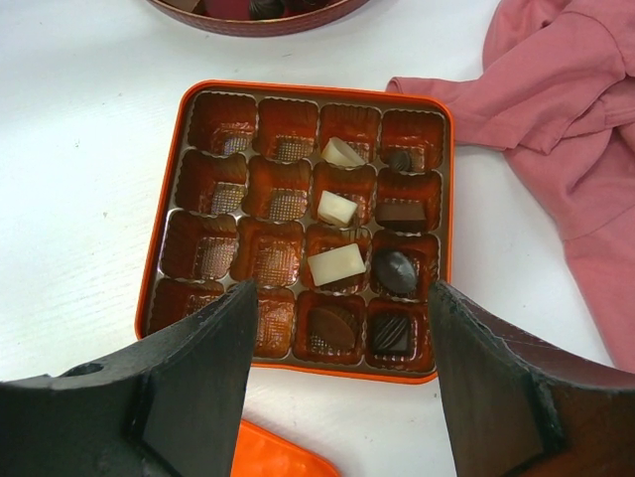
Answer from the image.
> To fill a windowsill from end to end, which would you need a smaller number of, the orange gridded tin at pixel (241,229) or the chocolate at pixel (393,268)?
the orange gridded tin
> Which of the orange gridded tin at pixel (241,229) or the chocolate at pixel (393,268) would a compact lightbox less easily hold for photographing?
the orange gridded tin
